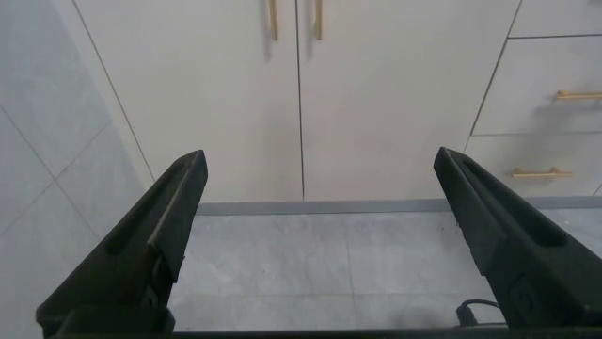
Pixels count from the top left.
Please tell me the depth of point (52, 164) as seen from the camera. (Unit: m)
0.529 m.
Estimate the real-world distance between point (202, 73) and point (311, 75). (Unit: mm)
230 mm.
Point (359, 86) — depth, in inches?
26.0 in.
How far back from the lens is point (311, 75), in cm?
64.4 cm.
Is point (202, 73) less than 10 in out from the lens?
No.
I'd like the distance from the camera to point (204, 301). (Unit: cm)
78.4 cm.
